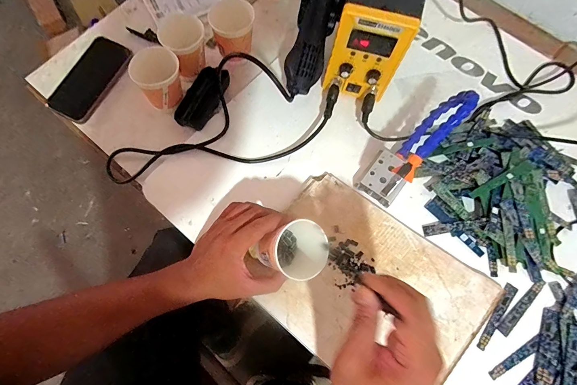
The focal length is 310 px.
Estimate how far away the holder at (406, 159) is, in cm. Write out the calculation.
Edge pixels: (471, 90), (375, 200)
Actual size ≈ 20.0 cm
Size in the image = √((471 − 375)² + (200 − 90)²) = 146 px
Distance = focal length × actual size ÷ size in the image = 310 × 20.0 ÷ 146 = 42.5 cm
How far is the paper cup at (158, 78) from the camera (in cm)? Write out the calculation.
Edge pixels: (157, 45), (157, 109)
Actual size ≈ 9.8 cm
Size in the image = 109 − 45 = 64 px
Distance = focal length × actual size ÷ size in the image = 310 × 9.8 ÷ 64 = 47.5 cm
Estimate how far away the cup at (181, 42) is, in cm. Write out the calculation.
Edge pixels: (185, 13), (185, 80)
Actual size ≈ 10.5 cm
Size in the image = 80 − 13 = 67 px
Distance = focal length × actual size ÷ size in the image = 310 × 10.5 ÷ 67 = 48.6 cm
